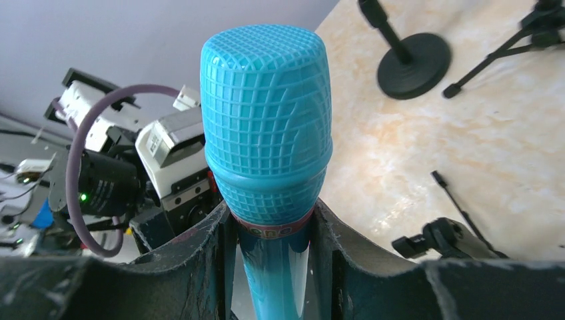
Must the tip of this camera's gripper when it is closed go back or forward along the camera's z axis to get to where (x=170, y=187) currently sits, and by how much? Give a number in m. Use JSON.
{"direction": "forward", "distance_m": 0.081}

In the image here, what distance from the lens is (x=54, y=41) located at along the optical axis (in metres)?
0.56

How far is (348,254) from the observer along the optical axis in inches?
3.01

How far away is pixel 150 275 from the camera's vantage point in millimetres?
46

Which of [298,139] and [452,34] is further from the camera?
[452,34]

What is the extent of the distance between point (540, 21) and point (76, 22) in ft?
2.36

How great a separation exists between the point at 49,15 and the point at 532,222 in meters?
0.80

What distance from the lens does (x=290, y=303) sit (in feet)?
0.47

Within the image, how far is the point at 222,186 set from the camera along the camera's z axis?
99 millimetres

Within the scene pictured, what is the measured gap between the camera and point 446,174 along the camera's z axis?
1.160 feet

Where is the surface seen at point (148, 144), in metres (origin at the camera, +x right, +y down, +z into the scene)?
(-0.102, -0.013, 0.218)

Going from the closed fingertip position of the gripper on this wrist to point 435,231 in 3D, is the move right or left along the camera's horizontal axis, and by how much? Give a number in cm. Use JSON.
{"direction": "right", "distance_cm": 9.0}

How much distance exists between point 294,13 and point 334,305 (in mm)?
723

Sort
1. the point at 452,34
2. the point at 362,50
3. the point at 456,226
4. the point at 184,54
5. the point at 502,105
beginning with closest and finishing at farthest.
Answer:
the point at 456,226
the point at 502,105
the point at 452,34
the point at 362,50
the point at 184,54

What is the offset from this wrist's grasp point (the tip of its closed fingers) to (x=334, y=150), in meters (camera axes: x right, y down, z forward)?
(0.092, -0.041, 0.348)

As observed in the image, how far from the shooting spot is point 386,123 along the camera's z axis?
1.452 ft

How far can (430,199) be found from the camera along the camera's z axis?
35.7 cm

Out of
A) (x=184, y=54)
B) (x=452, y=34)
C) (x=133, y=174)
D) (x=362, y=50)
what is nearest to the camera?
(x=133, y=174)

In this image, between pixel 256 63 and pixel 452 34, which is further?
pixel 452 34

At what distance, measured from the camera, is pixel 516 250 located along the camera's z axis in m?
0.28

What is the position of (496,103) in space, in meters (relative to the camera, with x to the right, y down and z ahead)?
(0.257, -0.071, 0.342)

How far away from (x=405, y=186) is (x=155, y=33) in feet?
1.91

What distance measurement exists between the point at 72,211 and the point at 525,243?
40.4 centimetres

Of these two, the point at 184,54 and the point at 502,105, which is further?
the point at 184,54

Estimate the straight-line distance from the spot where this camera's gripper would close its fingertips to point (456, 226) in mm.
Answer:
105

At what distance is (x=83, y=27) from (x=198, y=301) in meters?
0.69

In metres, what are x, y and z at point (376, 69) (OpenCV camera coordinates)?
(0.162, -0.161, 0.497)
